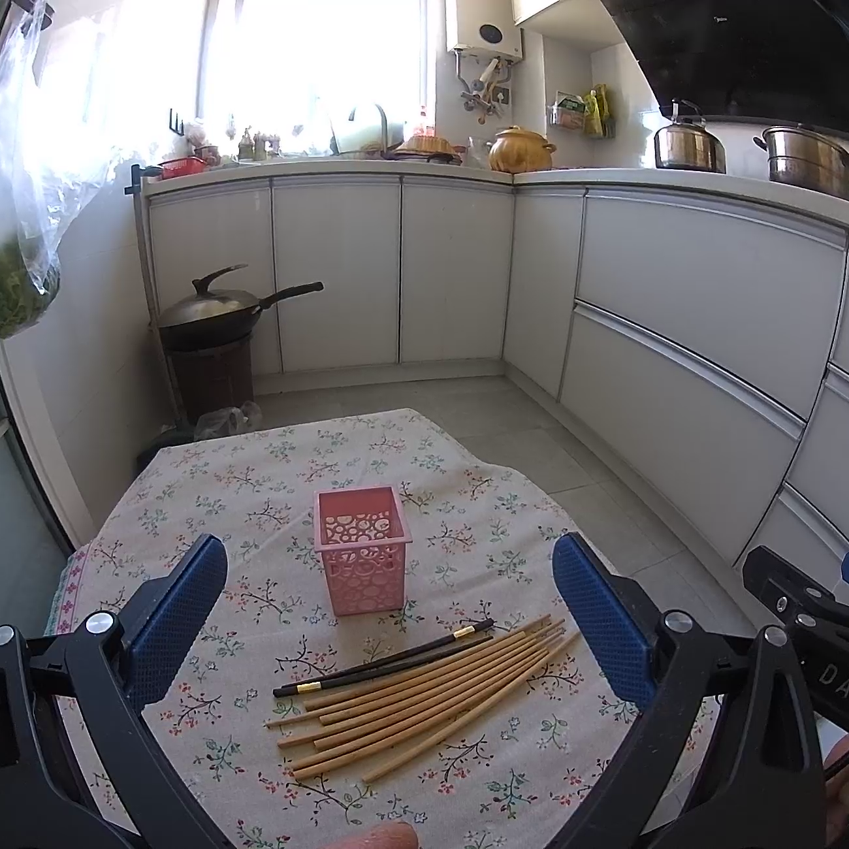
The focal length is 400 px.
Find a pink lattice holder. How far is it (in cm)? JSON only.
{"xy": [360, 523], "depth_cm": 36.9}
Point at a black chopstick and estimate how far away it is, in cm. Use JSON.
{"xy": [408, 658], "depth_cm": 31.1}
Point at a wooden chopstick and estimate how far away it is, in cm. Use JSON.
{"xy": [480, 708], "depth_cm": 25.9}
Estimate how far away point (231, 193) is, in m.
0.991
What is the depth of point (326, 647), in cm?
31.8
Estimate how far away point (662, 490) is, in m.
0.758
